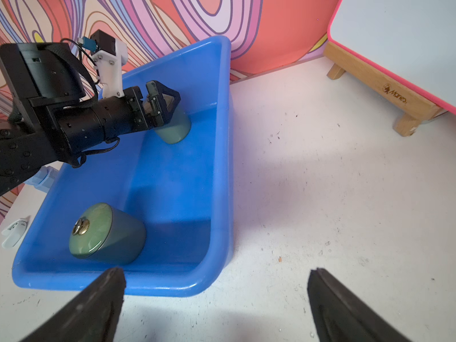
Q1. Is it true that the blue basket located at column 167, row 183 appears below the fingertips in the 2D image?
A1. no

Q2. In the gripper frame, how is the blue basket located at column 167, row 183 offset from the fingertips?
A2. 11.3 centimeters left, then 11.3 centimeters down, then 28.5 centimeters forward

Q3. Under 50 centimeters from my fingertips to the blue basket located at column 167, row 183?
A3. yes

